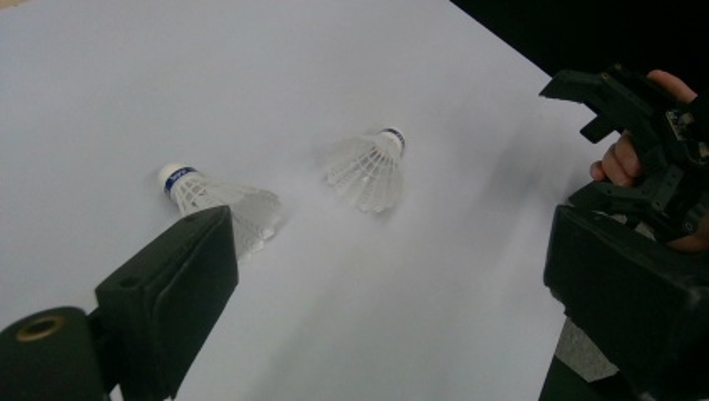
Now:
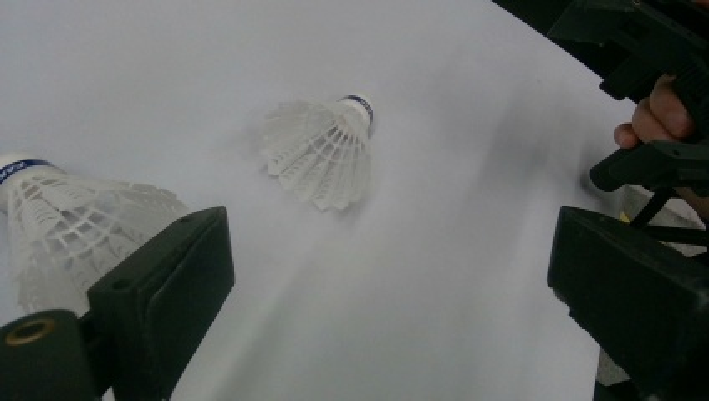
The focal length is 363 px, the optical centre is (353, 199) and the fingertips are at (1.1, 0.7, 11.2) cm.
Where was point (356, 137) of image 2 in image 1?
[391, 159]
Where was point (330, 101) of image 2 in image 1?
[374, 132]
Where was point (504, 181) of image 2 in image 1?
[502, 198]
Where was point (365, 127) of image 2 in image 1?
[398, 152]
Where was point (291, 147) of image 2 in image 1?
[344, 165]
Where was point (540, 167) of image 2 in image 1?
[533, 189]
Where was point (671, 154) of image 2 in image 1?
[605, 192]
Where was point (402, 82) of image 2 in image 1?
[428, 116]
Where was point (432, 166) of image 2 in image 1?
[447, 183]
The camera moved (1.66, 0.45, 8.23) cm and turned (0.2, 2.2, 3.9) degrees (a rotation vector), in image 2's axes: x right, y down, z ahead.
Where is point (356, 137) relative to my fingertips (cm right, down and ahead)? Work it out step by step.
Match in image 1: (391, 159)
Lens distortion: small
Without the rotation = (391, 159) rotated by (-0.2, -2.2, -3.9) degrees = (374, 158)
Parallax in y = 158 - 137 = 21 px
Pixels from centre = 158 - 199 = -41 px
Depth = (focal length × move down - pixels from centre × move ahead) / parallax = (363 × 0.45 - (-41) × 8.23) / 21 = (163.35 - (-337.43)) / 21 = 500.78 / 21 = 23.8 cm
Right of the camera = (x - centre x) × depth / focal length = (356 - 353) × 23.8 / 363 = 0.2 cm
Down from the camera = (y - centre y) × depth / focal length = (137 - 199) × 23.8 / 363 = -4.1 cm
Offset = (right, down, depth) - fingertips = (0.2, -4.1, 23.8) - (1.1, 0.7, 11.2) = (-0.9, -4.8, 12.6) cm
If I closed now, would that point be between the fingertips? no
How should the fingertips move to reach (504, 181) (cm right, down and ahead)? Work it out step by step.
Match in image 1: (502, 198)
Lens distortion: small
Without the rotation = (502, 198) rotated by (-0.2, -2.2, -3.9) degrees = (486, 190)
Parallax in x = 486 - 504 = -18 px
Pixels from centre = 486 - 353 = 133 px
Depth = (focal length × move right - pixels from centre × move ahead) / parallax = (363 × 1.66 - 133 × 8.23) / (-18) = (602.58 - 1094.59) / (-18) = -492.01 / (-18) = 27.3 cm
Right of the camera = (x - centre x) × depth / focal length = (504 - 353) × 27.3 / 363 = 11.4 cm
Down from the camera = (y - centre y) × depth / focal length = (181 - 199) × 27.3 / 363 = -1.4 cm
Offset = (right, down, depth) - fingertips = (11.4, -1.4, 27.3) - (1.1, 0.7, 11.2) = (10.3, -2.1, 16.1) cm
If I closed now, would that point be between the fingertips? no
